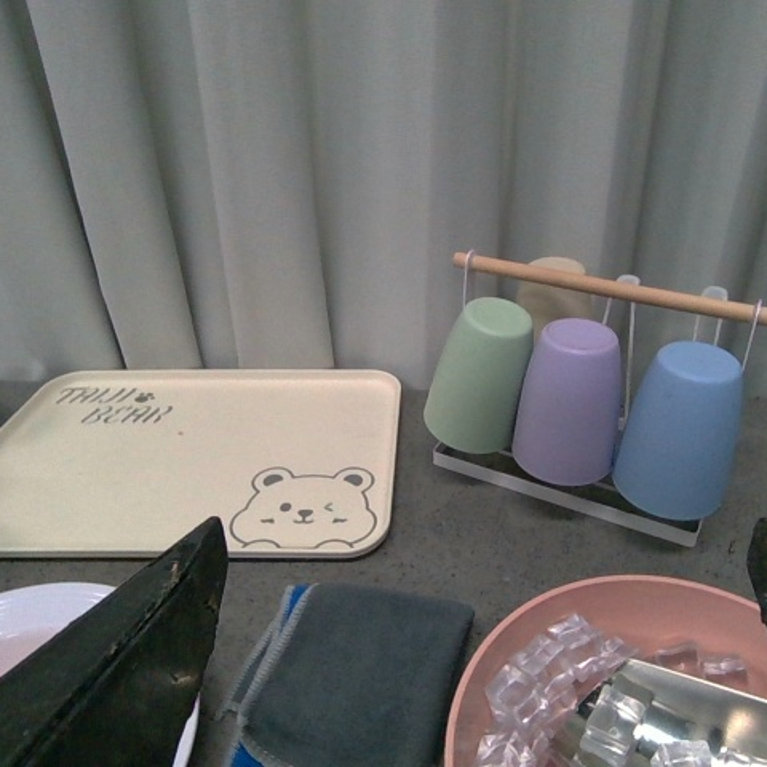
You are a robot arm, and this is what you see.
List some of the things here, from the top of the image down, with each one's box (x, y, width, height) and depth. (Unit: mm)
- green plastic cup: [423, 297, 109, 157]; 482 mm
- purple plastic cup: [513, 318, 109, 168]; 450 mm
- blue plastic cup: [612, 342, 131, 179]; 417 mm
- dark gray cloth: [238, 583, 235, 184]; 378 mm
- clear plastic ice cube: [546, 614, 56, 36]; 326 mm
- clear plastic ice cube: [511, 634, 56, 45]; 316 mm
- clear plastic ice cube: [570, 638, 68, 44]; 322 mm
- clear plastic ice cube: [652, 641, 48, 35]; 326 mm
- clear plastic ice cube: [700, 654, 48, 35]; 316 mm
- clear plastic ice cube: [486, 663, 57, 64]; 303 mm
- clear plastic ice cube: [578, 684, 68, 83]; 285 mm

